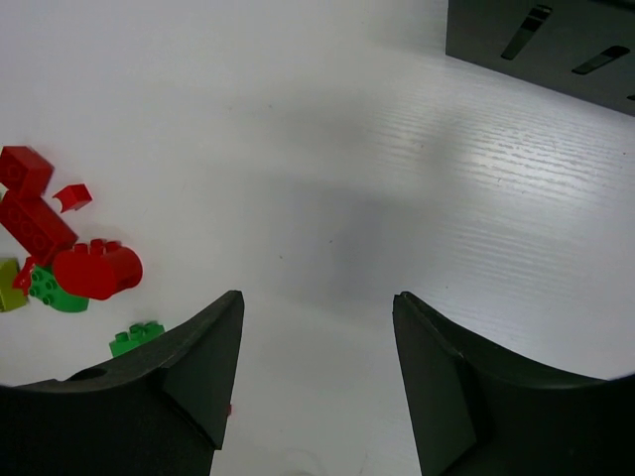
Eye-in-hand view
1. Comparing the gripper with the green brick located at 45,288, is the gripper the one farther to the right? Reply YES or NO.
YES
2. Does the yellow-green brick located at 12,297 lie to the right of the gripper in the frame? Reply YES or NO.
NO
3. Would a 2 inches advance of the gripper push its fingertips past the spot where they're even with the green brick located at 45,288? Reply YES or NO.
NO
